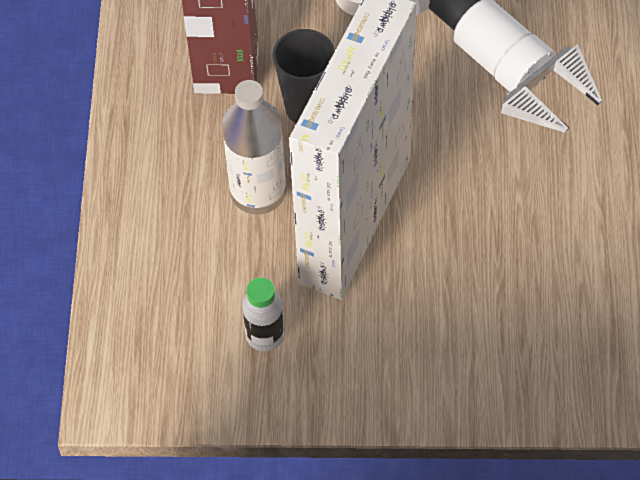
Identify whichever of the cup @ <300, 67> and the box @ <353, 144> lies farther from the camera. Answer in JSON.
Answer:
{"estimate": "cup"}
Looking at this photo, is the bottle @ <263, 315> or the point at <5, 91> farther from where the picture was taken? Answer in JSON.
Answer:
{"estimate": "point at <5, 91>"}
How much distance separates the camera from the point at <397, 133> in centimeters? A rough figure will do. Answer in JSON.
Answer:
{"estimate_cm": 205}
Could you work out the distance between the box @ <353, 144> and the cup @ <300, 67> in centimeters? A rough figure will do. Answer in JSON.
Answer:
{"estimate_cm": 34}
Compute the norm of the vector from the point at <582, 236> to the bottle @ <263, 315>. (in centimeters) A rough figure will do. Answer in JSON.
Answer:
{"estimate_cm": 39}
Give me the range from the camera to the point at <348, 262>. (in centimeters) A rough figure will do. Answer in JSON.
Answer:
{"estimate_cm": 204}
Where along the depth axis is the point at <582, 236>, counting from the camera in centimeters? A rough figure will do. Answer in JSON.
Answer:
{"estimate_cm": 211}
